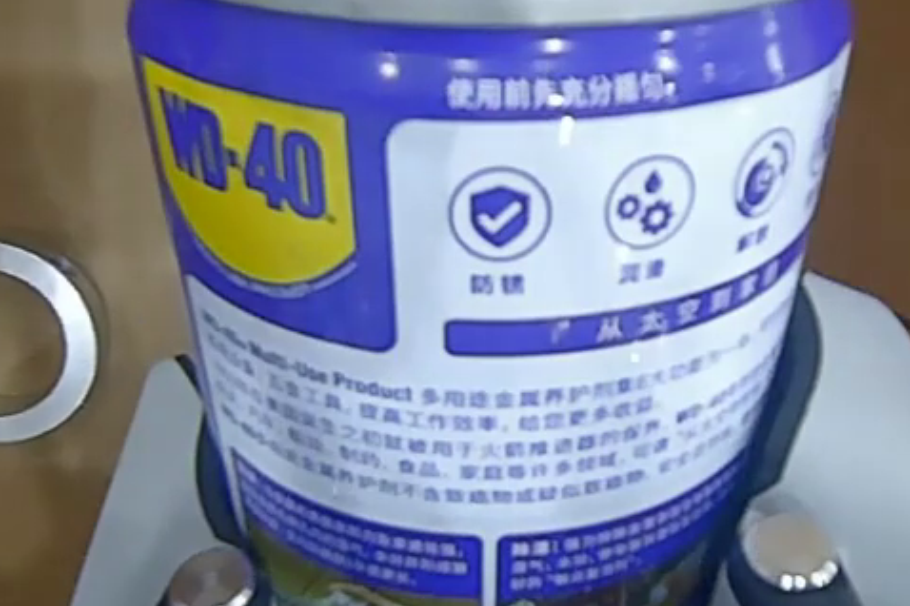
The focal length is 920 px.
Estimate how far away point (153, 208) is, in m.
0.224
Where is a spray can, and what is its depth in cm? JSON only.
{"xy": [486, 151], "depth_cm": 6.2}
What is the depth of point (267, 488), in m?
0.087
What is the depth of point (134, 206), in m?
0.224
